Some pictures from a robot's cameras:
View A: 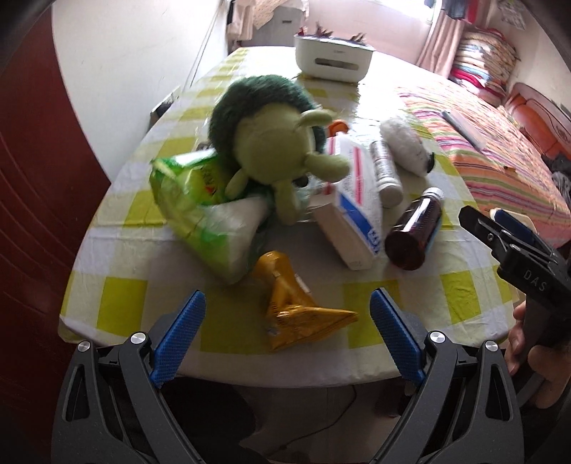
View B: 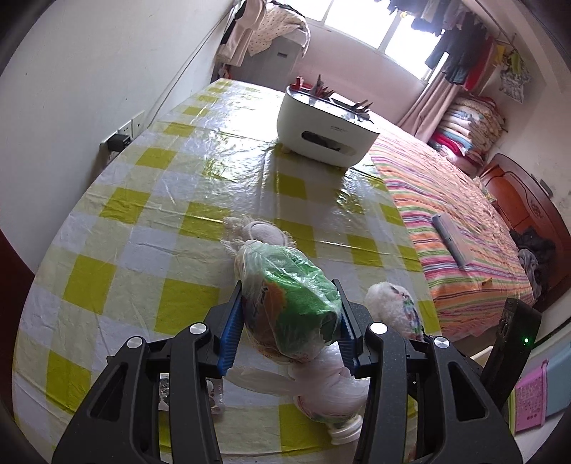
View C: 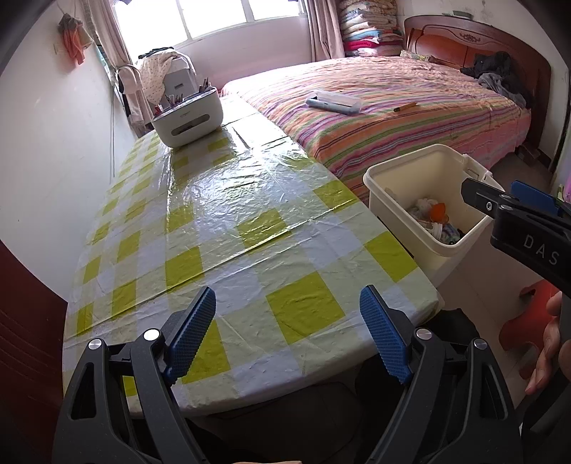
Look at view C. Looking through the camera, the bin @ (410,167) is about 311 mm away.
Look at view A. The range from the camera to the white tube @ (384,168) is 229 mm.
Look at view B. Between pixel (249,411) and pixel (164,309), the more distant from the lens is pixel (164,309).
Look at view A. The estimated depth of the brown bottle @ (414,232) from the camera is 160 mm.
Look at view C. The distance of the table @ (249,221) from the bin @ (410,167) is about 269 mm.
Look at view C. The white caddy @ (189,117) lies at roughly 474 mm from the camera.
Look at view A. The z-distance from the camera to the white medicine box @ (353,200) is 161 mm.
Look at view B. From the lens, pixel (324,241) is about 297 mm away.
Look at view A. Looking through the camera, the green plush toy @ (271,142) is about 150 mm away.
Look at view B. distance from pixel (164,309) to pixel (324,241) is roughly 214 mm
